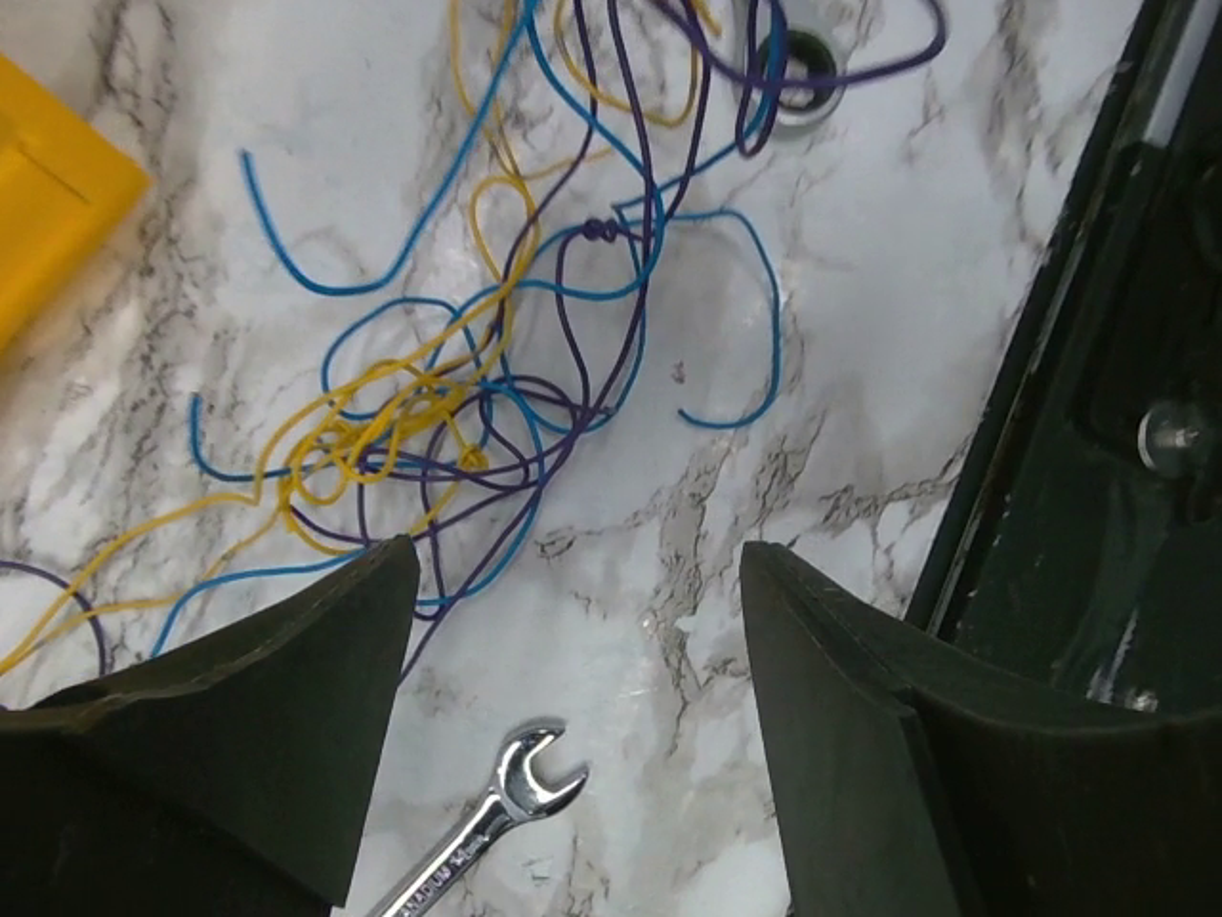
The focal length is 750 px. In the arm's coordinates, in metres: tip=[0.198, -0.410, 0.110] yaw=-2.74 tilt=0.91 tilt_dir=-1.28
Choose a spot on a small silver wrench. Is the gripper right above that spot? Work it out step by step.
Small silver wrench: at (516, 801)
Going straight down, the gripper lands at: (558, 533)
Offset right in the picture ~ -0.014 m
Offset up in the picture ~ -0.086 m
Picture right, in the arm's axes = (cos(yaw), sin(yaw)) = (cos(-2.74), sin(-2.74)) = (-0.920, -0.391)
Picture up, in the arm's axes = (-sin(yaw), cos(yaw)) = (0.391, -0.920)
Move = offset right * picture right + offset up * picture up = -0.014 * (-0.920, -0.391) + (-0.086) * (0.391, -0.920) = (-0.021, 0.085) m
Target = tip + move = (0.198, -0.410) + (-0.021, 0.085) = (0.177, -0.325) m
Distance to move = sqrt((-0.021)**2 + 0.085**2) = 0.088 m
Lined up (within 0.02 m)? 0.088 >= 0.02, so no
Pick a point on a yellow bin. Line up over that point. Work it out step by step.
Yellow bin: at (69, 186)
Going straight down, the gripper lands at: (558, 533)
Offset right in the picture ~ -0.126 m
Offset up in the picture ~ 0.093 m
Picture right, in the arm's axes = (cos(yaw), sin(yaw)) = (cos(-2.74), sin(-2.74)) = (-0.920, -0.391)
Picture up, in the arm's axes = (-sin(yaw), cos(yaw)) = (0.391, -0.920)
Move = offset right * picture right + offset up * picture up = -0.126 * (-0.920, -0.391) + 0.093 * (0.391, -0.920) = (0.152, -0.036) m
Target = tip + move = (0.198, -0.410) + (0.152, -0.036) = (0.350, -0.446) m
Distance to move = sqrt(0.152**2 + (-0.036)**2) = 0.156 m
Lined up before the move (within 0.02 m)? 0.156 >= 0.02, so no
